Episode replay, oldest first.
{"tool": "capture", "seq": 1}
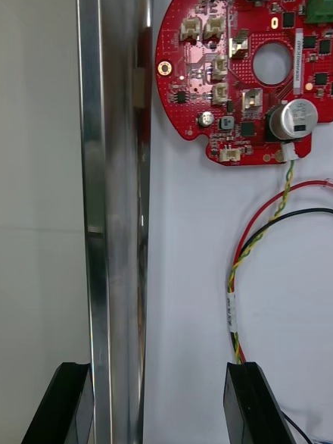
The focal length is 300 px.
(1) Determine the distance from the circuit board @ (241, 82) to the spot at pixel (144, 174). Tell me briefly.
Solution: Somewhere around 6.5 cm.
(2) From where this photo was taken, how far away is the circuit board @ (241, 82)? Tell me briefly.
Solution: 14.2 cm, roughly.
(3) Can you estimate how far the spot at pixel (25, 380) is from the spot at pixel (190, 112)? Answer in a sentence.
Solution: It's about 20.6 cm.
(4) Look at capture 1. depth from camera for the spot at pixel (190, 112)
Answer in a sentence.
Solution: The spot at pixel (190, 112) sits about 14.4 cm away.
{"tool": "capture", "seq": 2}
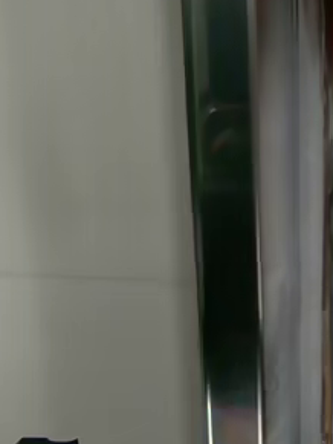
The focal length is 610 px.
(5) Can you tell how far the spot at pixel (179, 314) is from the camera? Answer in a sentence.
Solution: The spot at pixel (179, 314) sits about 14.5 cm away.
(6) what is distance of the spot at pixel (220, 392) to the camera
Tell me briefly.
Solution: Depth: 11.1 cm.
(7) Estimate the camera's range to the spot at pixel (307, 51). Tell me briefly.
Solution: 10.6 cm, roughly.
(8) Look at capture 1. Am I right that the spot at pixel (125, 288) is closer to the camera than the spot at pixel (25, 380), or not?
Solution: yes
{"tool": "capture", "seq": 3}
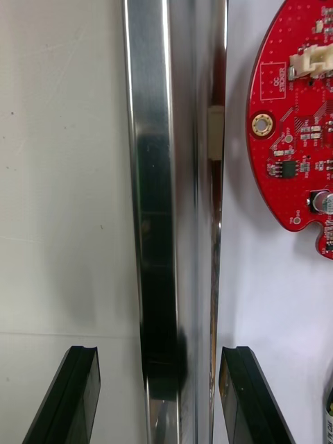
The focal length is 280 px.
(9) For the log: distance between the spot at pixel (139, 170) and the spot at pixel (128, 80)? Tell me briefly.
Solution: Estimated: 2.2 cm.
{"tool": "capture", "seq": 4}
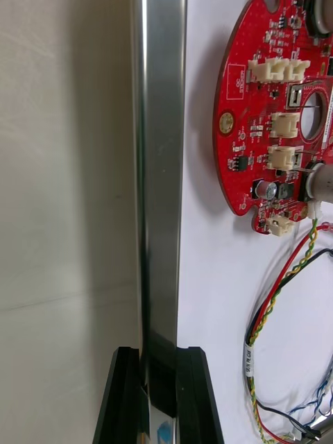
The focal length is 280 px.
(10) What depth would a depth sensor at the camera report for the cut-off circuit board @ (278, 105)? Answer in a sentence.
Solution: That's 12.3 cm.
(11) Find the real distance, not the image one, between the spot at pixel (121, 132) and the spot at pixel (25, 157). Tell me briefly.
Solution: Roughly 3.6 cm in a straight line.
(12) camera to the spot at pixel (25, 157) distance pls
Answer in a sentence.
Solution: I'd say 9.8 cm.
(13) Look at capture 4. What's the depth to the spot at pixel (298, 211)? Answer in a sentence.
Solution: The camera is 14.9 cm from the spot at pixel (298, 211).
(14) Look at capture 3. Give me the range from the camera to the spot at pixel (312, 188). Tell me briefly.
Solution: Close to 8.4 cm.
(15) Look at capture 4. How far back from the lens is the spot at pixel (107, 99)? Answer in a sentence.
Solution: It's about 10.0 cm away.
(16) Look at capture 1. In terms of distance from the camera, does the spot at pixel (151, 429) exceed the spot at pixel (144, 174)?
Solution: yes
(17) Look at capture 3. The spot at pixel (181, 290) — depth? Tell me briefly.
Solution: Roughly 7.8 cm.
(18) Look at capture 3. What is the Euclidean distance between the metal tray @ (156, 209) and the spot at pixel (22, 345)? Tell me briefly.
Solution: Straight line: 10.2 cm.
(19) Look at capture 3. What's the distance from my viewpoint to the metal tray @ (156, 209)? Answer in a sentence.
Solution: It's 7.2 cm away.
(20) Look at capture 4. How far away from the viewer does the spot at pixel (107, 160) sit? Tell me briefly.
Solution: 10.6 cm, roughly.
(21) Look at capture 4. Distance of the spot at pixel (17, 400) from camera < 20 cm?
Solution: yes
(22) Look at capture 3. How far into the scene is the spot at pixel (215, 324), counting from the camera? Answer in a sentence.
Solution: I'd estimate 10.8 cm.
